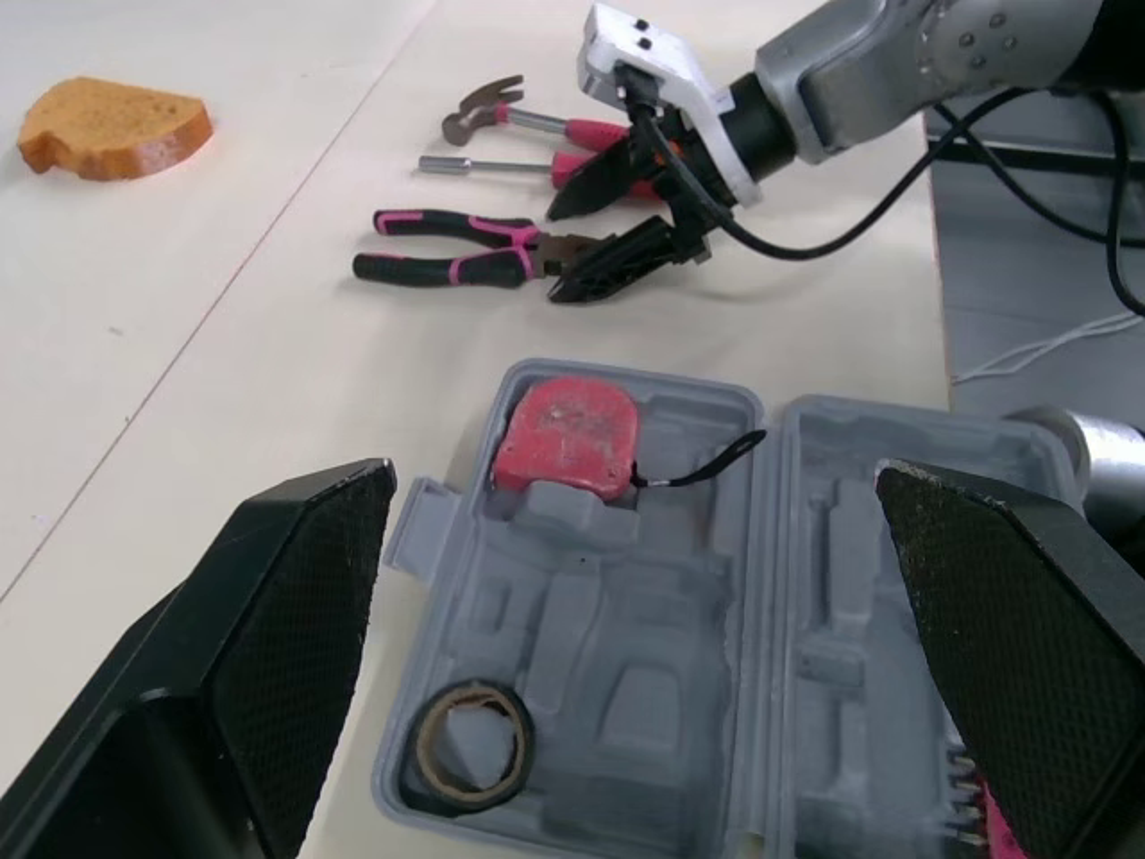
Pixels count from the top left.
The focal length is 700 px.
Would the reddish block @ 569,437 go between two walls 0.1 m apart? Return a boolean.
True

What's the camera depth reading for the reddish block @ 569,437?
About 0.304 m

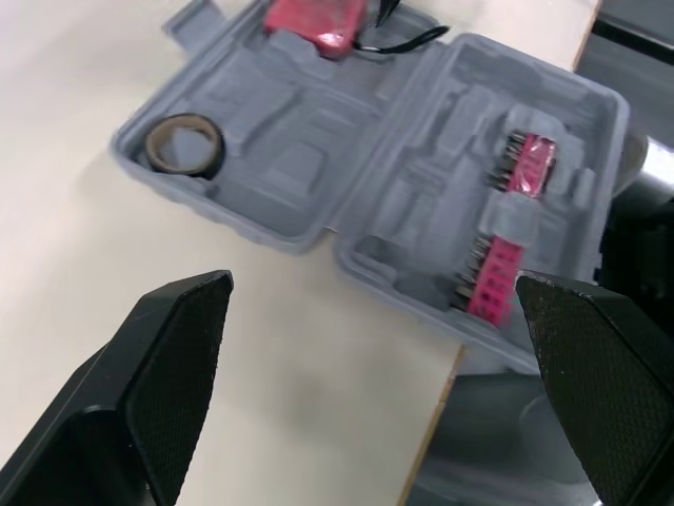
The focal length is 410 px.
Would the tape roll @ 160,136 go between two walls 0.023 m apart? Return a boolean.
False

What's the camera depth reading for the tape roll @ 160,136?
About 0.225 m

